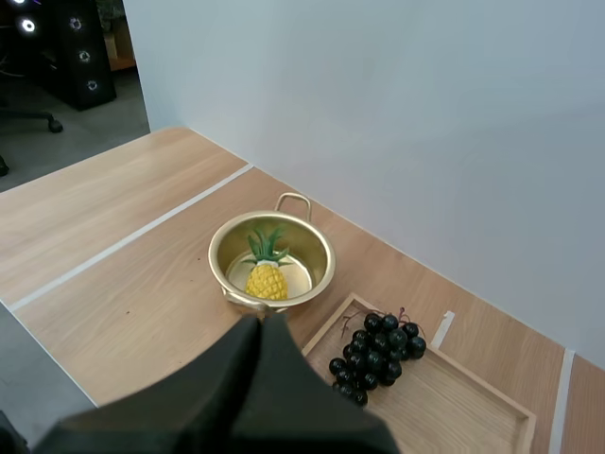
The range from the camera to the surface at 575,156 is 39.5 cm.
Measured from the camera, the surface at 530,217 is 45.8 cm away.
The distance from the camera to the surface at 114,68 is 225.9 cm.
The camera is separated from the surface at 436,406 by 43.0 cm.
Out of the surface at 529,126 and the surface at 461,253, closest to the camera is the surface at 529,126.
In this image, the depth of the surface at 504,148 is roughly 43.5 cm.
